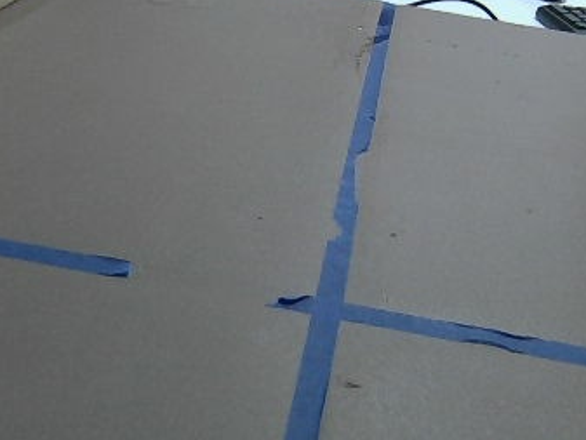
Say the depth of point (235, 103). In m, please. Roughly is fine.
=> 0.43 meters
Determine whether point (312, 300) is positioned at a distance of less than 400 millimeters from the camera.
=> yes
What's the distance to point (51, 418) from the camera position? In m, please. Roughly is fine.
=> 0.22 meters
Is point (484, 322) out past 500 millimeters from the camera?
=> no
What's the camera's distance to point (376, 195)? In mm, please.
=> 358 millimeters
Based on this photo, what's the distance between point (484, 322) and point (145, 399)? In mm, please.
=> 125 millimeters
